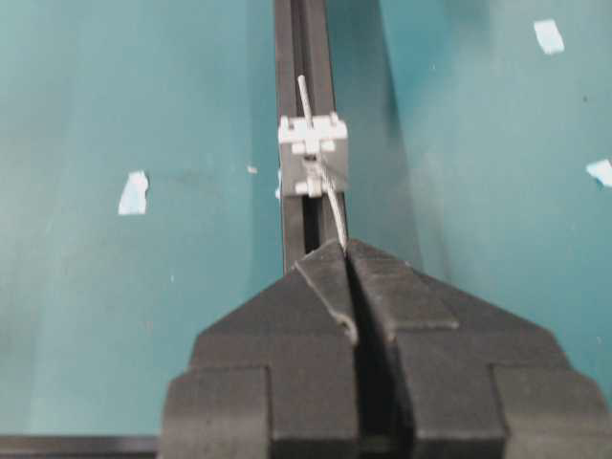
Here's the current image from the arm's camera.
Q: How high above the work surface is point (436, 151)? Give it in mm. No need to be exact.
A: roughly 0 mm
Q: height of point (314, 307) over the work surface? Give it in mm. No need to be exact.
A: roughly 118 mm
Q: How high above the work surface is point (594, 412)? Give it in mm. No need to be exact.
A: roughly 133 mm
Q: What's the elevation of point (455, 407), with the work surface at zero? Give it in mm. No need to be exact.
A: roughly 133 mm
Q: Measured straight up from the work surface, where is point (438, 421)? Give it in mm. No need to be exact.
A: roughly 134 mm
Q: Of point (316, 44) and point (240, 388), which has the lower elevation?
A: point (316, 44)
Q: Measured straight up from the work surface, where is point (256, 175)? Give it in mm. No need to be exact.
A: roughly 0 mm
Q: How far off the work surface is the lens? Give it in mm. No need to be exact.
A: roughly 197 mm
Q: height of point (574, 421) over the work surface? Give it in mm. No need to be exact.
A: roughly 134 mm
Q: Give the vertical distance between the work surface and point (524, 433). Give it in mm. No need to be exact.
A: roughly 135 mm
